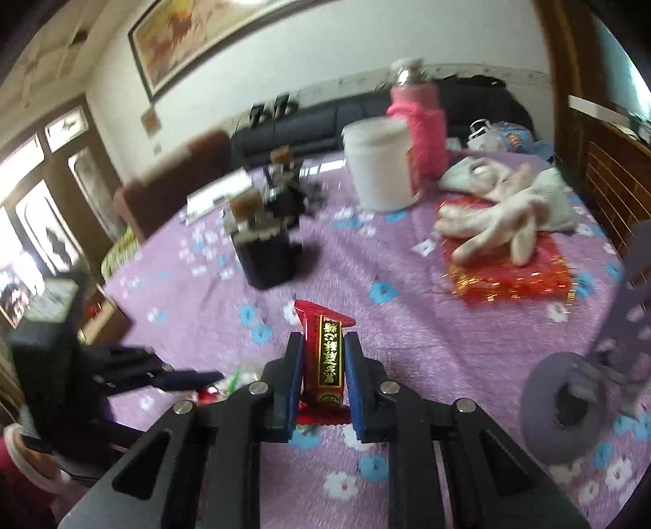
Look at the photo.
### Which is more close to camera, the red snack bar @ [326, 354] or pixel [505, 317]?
red snack bar @ [326, 354]

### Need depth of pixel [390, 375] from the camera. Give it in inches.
6.0

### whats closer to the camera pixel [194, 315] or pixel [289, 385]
pixel [289, 385]

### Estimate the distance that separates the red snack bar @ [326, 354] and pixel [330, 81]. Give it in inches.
63.5

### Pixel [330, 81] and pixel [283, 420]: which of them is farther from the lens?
pixel [330, 81]

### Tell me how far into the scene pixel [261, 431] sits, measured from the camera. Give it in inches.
2.6

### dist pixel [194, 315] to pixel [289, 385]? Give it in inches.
8.7

